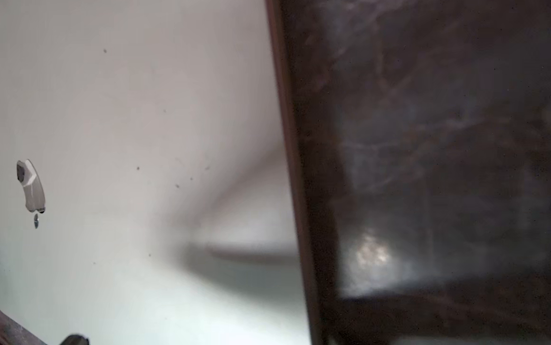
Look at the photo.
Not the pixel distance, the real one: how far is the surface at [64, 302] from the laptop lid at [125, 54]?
5.9in
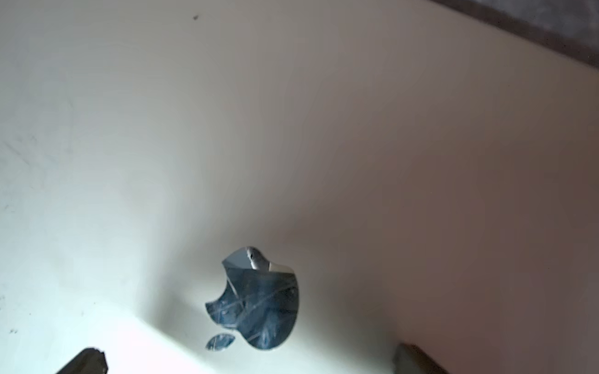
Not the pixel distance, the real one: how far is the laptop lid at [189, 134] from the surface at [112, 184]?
1.4in
